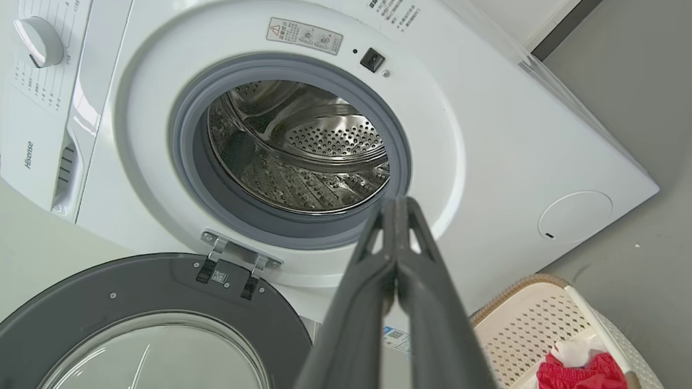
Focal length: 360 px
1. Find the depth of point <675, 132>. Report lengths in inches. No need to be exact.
21 inches.
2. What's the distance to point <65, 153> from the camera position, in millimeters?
541 millimeters.
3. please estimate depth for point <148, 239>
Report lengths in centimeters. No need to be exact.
64 centimeters.
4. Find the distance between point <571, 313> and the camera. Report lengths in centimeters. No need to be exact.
50 centimeters.
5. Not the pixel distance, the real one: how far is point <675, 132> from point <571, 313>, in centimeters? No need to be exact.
34 centimeters.
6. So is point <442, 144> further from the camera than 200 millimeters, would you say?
Yes.
